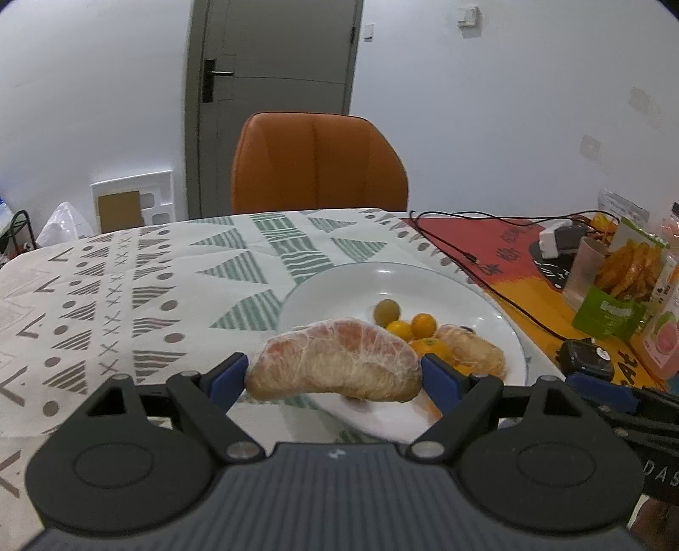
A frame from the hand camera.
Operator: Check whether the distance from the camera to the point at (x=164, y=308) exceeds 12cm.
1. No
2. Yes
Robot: 2
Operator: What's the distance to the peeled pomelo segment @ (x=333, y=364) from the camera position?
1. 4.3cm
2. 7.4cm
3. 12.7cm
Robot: 3
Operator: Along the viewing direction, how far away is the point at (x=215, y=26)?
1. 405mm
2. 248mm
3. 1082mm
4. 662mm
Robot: 3
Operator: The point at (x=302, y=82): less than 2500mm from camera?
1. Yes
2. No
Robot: 1
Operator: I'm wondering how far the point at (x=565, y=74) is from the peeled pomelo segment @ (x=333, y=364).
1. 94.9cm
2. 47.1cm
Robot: 1
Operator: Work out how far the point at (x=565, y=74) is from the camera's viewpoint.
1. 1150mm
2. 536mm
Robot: 2
